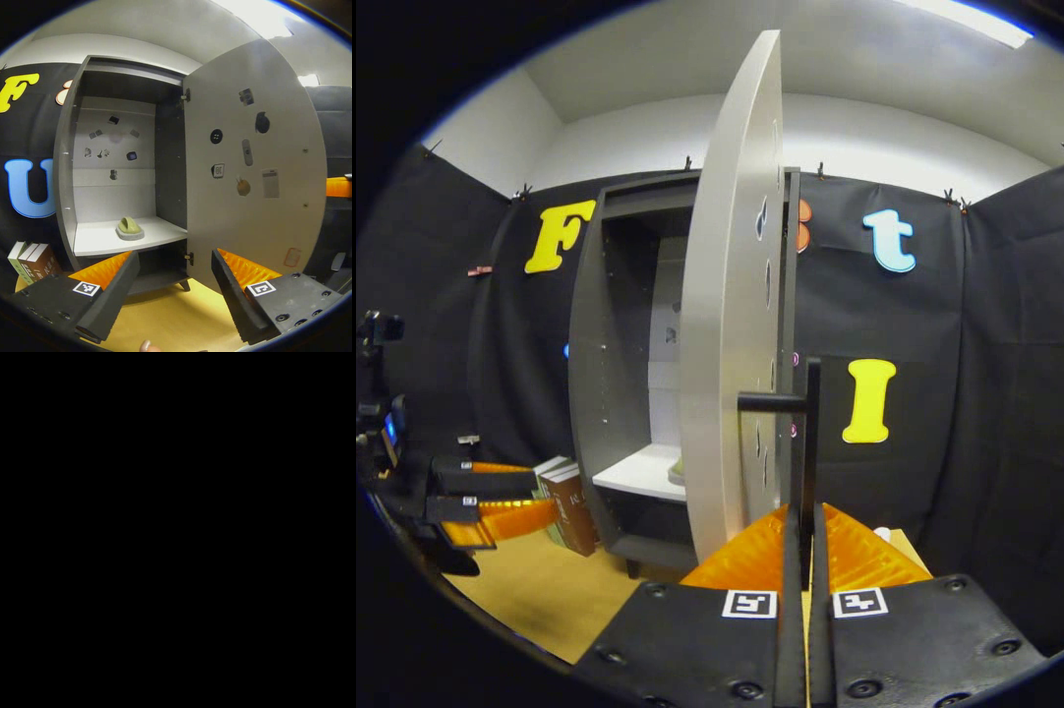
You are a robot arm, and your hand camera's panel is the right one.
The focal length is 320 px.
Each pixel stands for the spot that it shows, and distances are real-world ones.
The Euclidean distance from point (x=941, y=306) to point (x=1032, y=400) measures forty-five centimetres.
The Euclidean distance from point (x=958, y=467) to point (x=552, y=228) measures one hundred sixty-four centimetres.
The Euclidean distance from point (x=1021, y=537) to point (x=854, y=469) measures sixty centimetres.
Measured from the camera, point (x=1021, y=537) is thirty-eight centimetres away.
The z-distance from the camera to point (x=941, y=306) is seventy-nine centimetres.
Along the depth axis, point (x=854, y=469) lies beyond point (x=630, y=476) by thirty-five centimetres.
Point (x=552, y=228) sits ninety-three centimetres from the camera.
